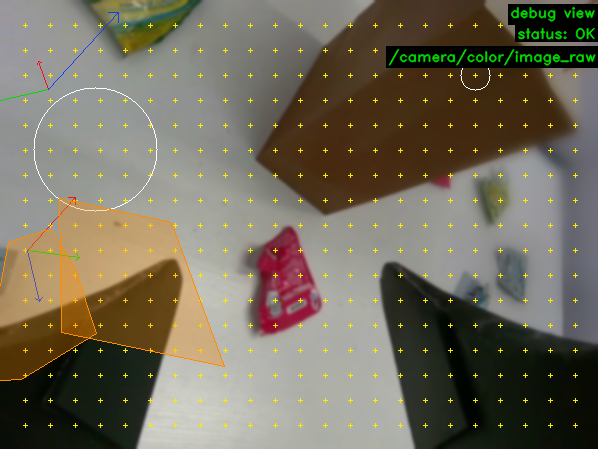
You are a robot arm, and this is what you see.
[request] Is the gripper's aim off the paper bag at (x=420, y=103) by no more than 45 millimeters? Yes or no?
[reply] No.
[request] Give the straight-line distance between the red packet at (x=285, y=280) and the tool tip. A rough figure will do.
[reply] 255 millimeters.
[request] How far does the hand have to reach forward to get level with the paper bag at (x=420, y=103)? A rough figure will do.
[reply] 157 millimeters.
